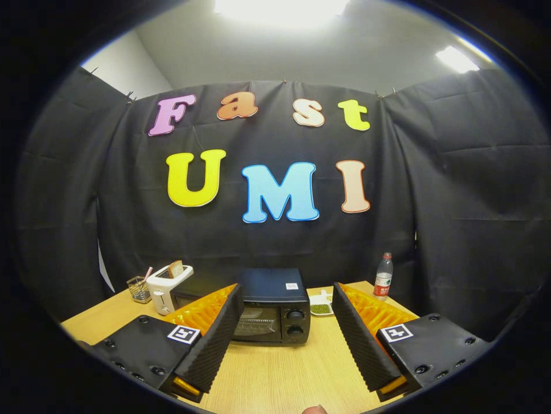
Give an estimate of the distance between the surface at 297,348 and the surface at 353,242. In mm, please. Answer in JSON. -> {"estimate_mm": 667}
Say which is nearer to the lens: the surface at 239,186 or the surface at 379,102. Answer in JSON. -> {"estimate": "surface at 239,186"}
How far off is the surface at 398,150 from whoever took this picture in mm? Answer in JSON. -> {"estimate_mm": 891}
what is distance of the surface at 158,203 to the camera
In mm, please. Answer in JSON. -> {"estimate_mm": 854}
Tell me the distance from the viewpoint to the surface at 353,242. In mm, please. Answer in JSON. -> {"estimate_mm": 872}
